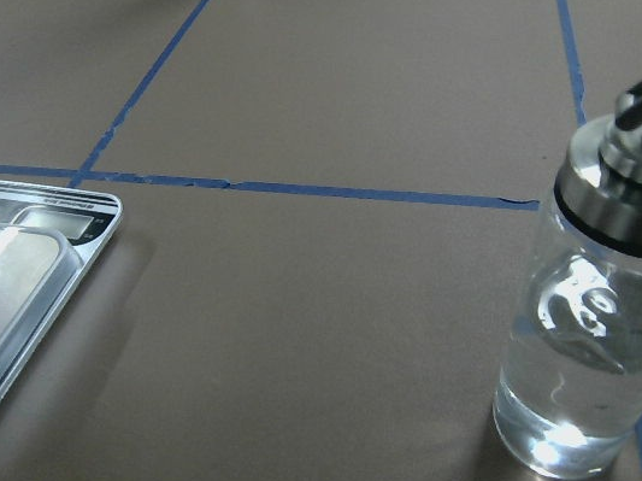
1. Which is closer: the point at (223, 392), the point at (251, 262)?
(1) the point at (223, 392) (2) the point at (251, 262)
(1) the point at (223, 392)
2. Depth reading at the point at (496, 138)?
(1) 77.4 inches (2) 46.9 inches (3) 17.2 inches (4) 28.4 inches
(3) 17.2 inches
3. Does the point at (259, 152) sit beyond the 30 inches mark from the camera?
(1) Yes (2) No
(2) No
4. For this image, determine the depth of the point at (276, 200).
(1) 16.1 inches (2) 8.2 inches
(1) 16.1 inches
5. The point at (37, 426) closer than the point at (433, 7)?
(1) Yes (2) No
(1) Yes
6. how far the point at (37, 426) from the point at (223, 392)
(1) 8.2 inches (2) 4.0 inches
(2) 4.0 inches
